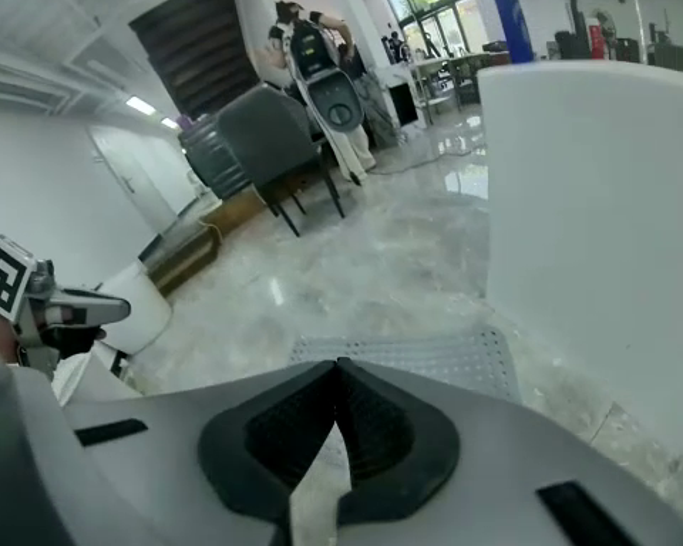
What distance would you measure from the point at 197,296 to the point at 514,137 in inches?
68.92

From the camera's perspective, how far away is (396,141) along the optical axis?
2003 millimetres

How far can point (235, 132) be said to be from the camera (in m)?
0.794

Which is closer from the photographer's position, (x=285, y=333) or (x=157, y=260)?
(x=285, y=333)

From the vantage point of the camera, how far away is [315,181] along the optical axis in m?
2.137

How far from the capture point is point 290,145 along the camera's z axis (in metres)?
0.906

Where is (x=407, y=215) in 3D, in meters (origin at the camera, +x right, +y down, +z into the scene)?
(0.333, -0.286, 1.027)

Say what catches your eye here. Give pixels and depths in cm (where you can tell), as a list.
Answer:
- bath mat (410, 350): 57.4 cm
- bathtub (649, 245)

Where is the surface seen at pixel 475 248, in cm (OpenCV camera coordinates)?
(49.0, -8.4, 70.9)

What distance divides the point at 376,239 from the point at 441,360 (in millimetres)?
617

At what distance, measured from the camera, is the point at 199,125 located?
5.230 feet

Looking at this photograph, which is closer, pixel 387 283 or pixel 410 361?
pixel 410 361

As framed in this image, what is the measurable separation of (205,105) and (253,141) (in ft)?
10.168

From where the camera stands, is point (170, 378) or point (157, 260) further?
point (157, 260)

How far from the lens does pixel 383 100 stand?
1727 millimetres

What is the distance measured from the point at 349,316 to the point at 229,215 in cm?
190.5

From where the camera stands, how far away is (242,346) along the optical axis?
843 millimetres

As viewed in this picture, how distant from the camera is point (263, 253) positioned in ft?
4.499
